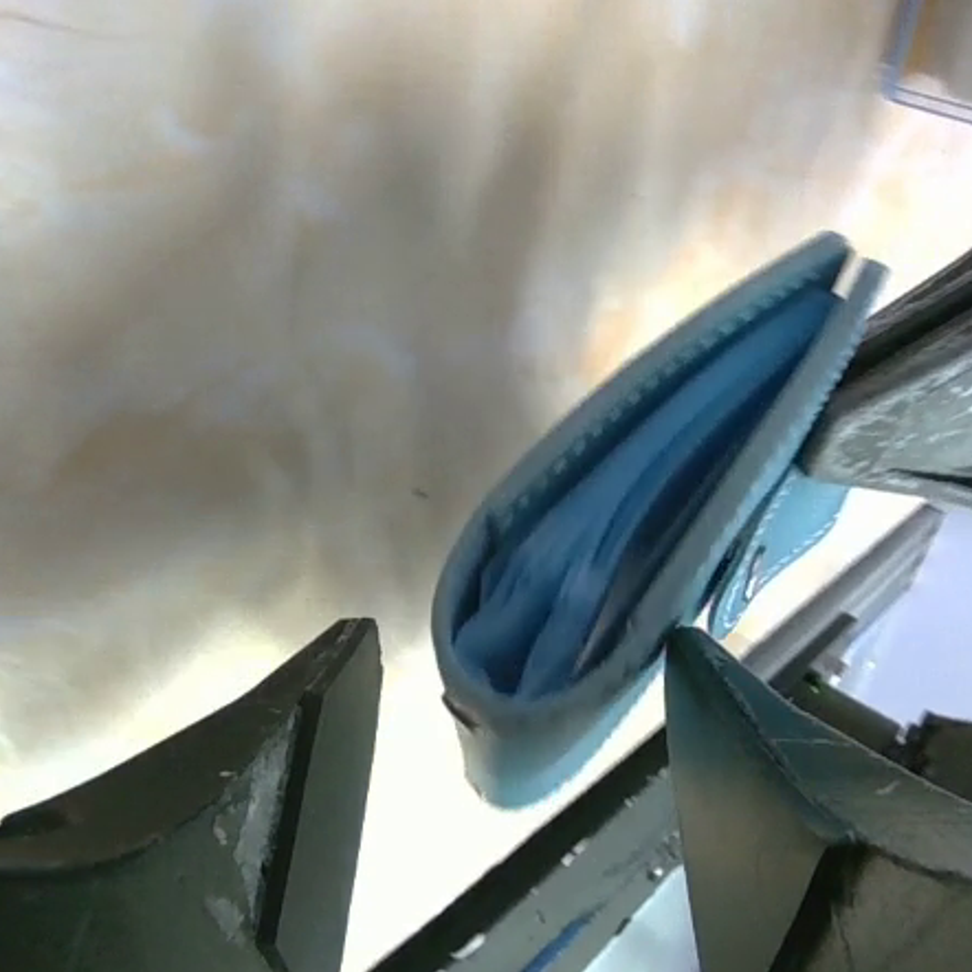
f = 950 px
The card holder at [647, 504] lies at roughly 0.129 m from the camera.
Relative to the jaws, the side-to-side position of the card holder at [647, 504] is 0.018 m to the right.
